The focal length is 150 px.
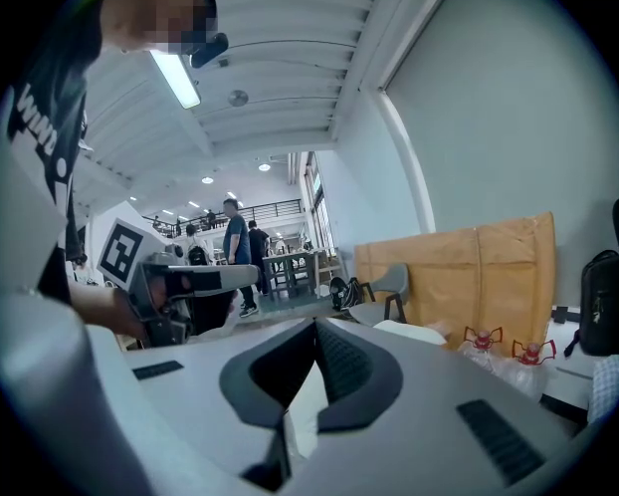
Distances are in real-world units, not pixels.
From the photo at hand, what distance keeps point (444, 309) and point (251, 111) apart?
9.316 ft

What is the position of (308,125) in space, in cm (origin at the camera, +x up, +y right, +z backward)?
(189.1, -3.0, -193.9)

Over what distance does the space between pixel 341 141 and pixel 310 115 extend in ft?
1.988

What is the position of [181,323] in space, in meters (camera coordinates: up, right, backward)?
(-0.097, -0.163, -0.147)

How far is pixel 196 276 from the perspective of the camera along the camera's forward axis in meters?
0.132

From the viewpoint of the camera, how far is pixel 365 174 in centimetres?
160.6

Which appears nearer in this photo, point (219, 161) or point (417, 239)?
point (417, 239)

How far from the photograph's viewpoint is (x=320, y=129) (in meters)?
2.069

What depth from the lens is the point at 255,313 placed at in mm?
2226

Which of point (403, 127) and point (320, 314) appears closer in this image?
point (403, 127)

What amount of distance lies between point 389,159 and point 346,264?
1.558 meters

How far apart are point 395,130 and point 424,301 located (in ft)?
4.901

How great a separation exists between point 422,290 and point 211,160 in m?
3.052

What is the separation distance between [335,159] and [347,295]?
7.162 ft

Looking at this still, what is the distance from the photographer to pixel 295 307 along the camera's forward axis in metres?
2.197

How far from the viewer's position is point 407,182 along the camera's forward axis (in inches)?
40.39

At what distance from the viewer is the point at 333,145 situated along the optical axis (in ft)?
7.099

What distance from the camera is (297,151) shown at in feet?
7.135

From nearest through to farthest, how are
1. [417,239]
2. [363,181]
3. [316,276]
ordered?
[417,239] → [363,181] → [316,276]

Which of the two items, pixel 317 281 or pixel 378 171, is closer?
pixel 378 171

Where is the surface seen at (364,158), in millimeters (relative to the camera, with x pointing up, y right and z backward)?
(1042, 644, -1535)

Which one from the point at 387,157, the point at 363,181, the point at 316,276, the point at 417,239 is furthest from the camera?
the point at 316,276

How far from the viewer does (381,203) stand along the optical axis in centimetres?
143.6
